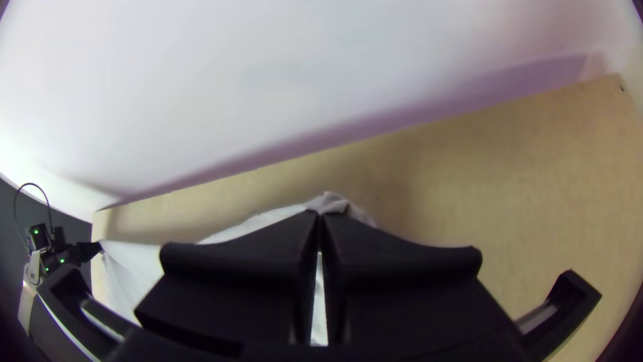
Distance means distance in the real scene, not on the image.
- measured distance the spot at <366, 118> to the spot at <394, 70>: 0.051 m
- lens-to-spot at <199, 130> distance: 0.196 m
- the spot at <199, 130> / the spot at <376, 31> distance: 0.173 m
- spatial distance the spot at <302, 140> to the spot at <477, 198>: 0.152 m
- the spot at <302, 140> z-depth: 0.209 m
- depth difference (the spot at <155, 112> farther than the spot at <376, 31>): 0.034 m
